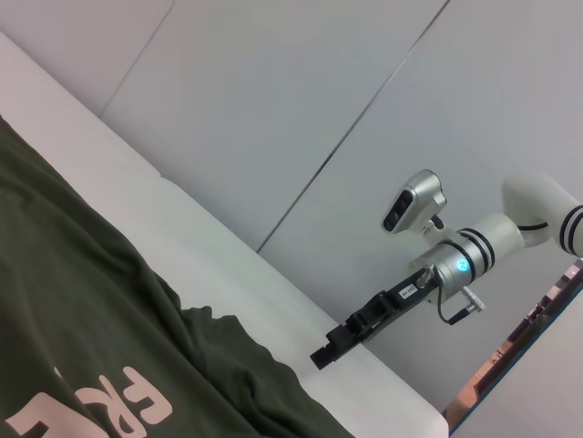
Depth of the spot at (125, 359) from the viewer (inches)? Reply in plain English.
The spot at (125, 359) lies at roughly 15.5 in from the camera.
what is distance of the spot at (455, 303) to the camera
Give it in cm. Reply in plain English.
The spot at (455, 303) sits 82.8 cm from the camera.
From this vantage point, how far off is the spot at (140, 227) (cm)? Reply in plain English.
The camera is separated from the spot at (140, 227) by 64.5 cm.
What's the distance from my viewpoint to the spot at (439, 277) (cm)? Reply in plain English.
Relative to the camera, the spot at (439, 277) sits at a depth of 59.8 cm.
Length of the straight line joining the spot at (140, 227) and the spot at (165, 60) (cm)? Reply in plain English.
Measured point to point, the spot at (140, 227) and the spot at (165, 60) are 40.9 cm apart.
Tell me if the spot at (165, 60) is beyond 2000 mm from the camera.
no
